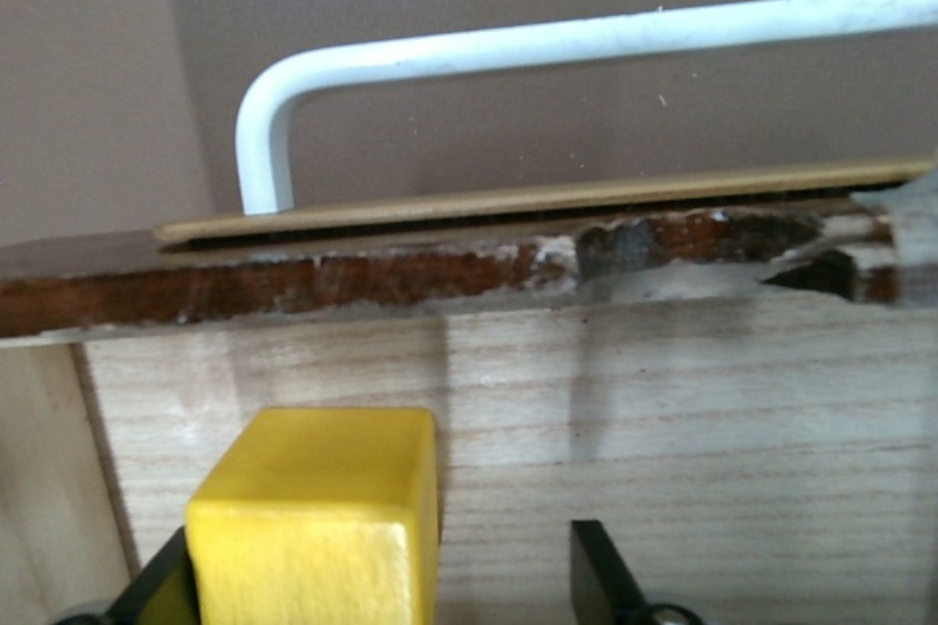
Operator: After rotating the picture half a turn, is the white U-shaped handle on the right or left of the yellow block at (310,525)?
Robot: Left
Operator: If this photo were turned upside down, which would then appear lower in it: the yellow block at (310,525) or the white U-shaped handle?
Robot: The white U-shaped handle
Operator: To line the white U-shaped handle up horizontally with the yellow block at (310,525) in the image, which way should it slide, right or left?
Robot: Left
Operator: Compared with the white U-shaped handle, does the yellow block at (310,525) have more room between it and the photo's top edge?
Robot: Yes
